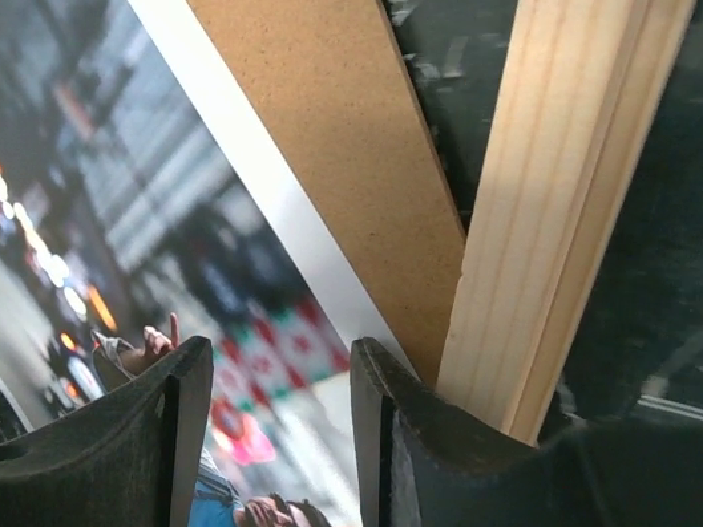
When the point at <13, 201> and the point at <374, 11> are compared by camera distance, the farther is the point at <13, 201>.
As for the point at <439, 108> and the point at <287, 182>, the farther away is the point at <287, 182>.
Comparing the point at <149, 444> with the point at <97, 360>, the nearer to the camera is the point at <149, 444>.
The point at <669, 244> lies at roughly 0.107 m from the camera.
